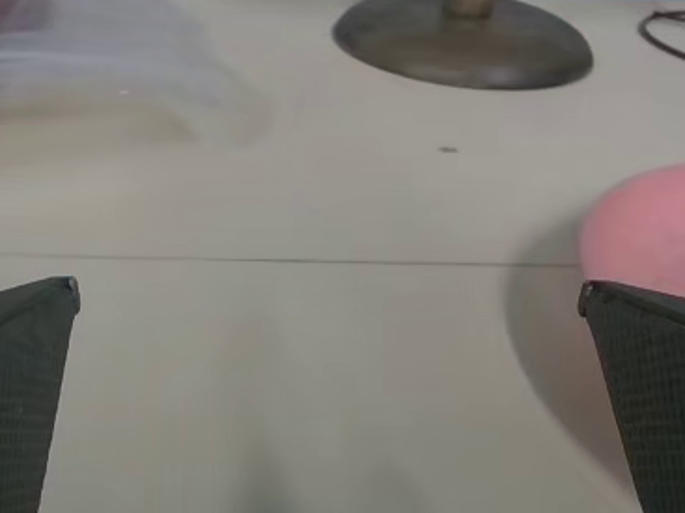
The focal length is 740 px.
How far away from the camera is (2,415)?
0.07m

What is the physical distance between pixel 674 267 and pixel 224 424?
0.17 m

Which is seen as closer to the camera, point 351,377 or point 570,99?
point 351,377

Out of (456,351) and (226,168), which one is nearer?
(456,351)

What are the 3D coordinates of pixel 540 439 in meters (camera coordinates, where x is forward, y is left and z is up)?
(0.205, -0.053, -0.049)

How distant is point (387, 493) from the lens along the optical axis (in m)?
0.18

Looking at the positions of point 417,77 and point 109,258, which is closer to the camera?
point 109,258

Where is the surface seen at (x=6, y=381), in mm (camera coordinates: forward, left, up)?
(74, 35, -13)

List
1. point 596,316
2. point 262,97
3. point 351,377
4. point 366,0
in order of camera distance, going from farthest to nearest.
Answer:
point 366,0
point 262,97
point 351,377
point 596,316

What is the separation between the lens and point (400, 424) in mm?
204

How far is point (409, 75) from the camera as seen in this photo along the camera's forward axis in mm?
441

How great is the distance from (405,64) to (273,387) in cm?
28.1

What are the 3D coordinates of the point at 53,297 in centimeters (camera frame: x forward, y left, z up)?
(9.0, 3.6, -0.5)

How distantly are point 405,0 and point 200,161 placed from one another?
254 mm

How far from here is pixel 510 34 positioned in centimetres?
47.2

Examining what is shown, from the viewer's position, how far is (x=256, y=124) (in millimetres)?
363

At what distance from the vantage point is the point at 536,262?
280 mm

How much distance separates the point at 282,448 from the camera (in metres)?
0.19

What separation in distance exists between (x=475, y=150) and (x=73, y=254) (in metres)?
0.20

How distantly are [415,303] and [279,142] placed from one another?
0.428 feet

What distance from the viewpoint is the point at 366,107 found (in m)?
0.40

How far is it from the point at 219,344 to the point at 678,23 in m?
0.49

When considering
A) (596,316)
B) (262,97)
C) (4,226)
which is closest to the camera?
(596,316)
